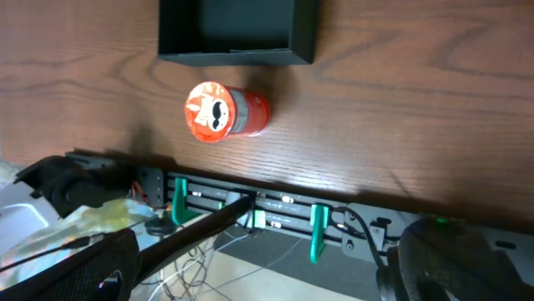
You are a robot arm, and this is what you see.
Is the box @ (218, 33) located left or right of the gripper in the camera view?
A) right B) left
B
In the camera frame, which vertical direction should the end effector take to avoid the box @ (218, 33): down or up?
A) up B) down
B
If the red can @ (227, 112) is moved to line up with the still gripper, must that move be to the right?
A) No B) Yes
B
